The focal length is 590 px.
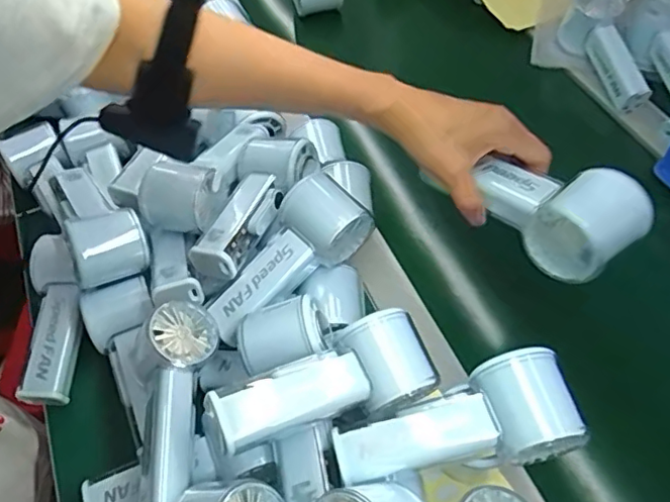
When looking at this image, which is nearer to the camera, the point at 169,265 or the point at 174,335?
the point at 174,335

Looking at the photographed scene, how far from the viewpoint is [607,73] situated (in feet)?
2.21

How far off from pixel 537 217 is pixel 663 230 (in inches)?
11.12

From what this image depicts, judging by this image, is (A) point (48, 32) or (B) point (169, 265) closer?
(A) point (48, 32)

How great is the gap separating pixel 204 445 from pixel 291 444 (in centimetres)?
8.3

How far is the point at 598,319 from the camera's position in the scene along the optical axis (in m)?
0.73

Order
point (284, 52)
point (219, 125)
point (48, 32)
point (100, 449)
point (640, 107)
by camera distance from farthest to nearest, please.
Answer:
point (640, 107)
point (219, 125)
point (100, 449)
point (284, 52)
point (48, 32)

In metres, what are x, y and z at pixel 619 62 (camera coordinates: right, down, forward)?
(0.305, -0.204, 0.668)

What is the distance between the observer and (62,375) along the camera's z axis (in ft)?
1.56

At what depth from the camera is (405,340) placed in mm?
404

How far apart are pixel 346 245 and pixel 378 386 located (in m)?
0.14

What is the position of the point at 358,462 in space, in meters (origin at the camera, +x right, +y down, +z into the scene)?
(0.013, 0.135, 0.378)

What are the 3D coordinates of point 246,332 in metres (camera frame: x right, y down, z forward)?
(-0.067, 0.060, 0.429)

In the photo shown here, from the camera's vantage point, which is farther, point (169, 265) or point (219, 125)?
point (219, 125)

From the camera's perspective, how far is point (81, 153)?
59.5 centimetres

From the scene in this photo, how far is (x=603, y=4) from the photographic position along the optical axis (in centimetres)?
68.8

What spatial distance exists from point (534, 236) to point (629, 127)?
1.124 feet

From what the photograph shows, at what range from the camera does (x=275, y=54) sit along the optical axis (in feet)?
1.33

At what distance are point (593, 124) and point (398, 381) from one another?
478 millimetres

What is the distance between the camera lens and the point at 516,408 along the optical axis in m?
0.37

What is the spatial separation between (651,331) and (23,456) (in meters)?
0.64

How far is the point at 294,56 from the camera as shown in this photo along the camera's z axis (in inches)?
15.98

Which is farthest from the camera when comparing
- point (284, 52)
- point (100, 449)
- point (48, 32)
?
point (100, 449)
